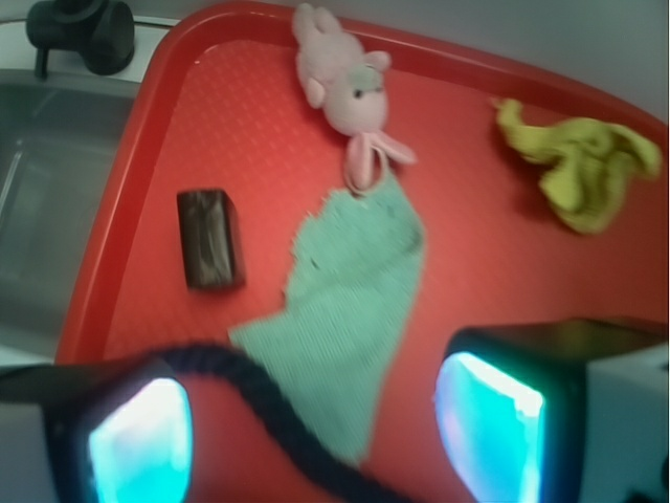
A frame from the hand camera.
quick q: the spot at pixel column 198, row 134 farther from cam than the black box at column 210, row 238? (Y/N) Y
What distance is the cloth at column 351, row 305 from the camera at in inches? 7 inches
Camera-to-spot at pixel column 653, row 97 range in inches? 8 inches
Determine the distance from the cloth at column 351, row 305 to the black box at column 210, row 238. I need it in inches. 3 inches
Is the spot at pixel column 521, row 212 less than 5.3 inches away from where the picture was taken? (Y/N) N
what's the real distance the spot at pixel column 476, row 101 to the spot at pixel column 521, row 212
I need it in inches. 3 inches
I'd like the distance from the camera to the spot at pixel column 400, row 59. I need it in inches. 8 inches
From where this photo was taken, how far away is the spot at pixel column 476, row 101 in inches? 9 inches
